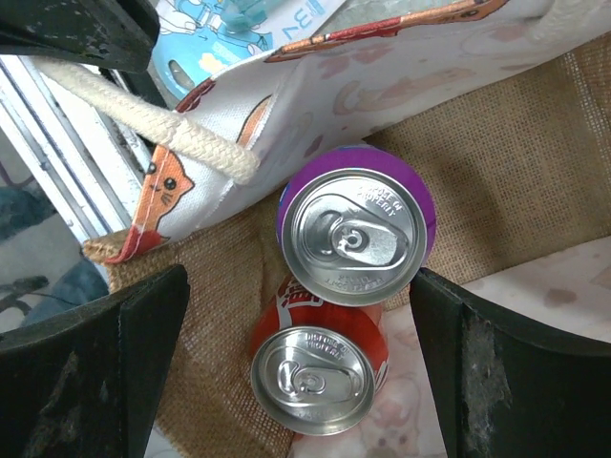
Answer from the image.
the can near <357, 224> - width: 6.1 cm
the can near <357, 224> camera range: 13.9 cm
